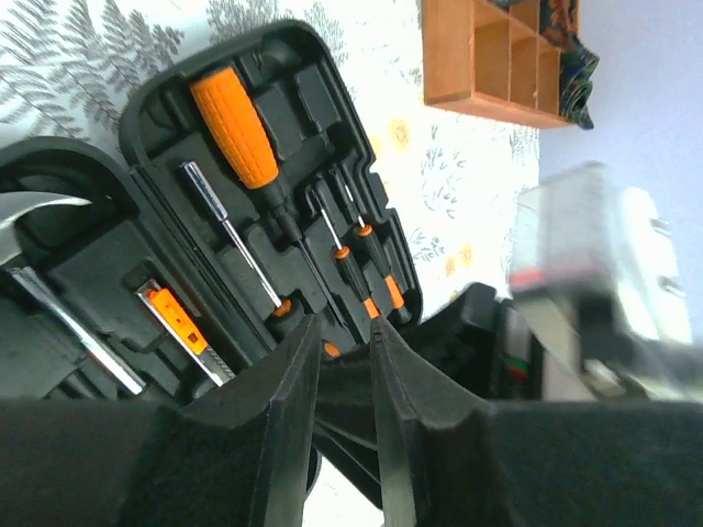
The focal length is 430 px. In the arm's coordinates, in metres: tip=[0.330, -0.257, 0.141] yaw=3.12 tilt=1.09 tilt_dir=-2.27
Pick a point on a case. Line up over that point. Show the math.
Case: pixel (164, 81)
Spot straight below the gripper: (200, 293)
Offset right in the picture ~ -0.011 m
Offset up in the picture ~ 0.097 m
Picture right, in the arm's axes = (cos(yaw), sin(yaw)) = (cos(3.12), sin(3.12)) = (-1.000, 0.022)
Picture up, in the arm's axes = (-sin(yaw), cos(yaw)) = (-0.022, -1.000)
Move = offset right * picture right + offset up * picture up = -0.011 * (-1.000, 0.022) + 0.097 * (-0.022, -1.000) = (0.009, -0.097) m
New position = tip + move = (0.330, -0.257) + (0.009, -0.097) = (0.339, -0.354) m
Length of the move = sqrt(0.009**2 + (-0.097)**2) = 0.097 m
Lined up before the move (within 0.02 m)? 0.097 >= 0.02, so no
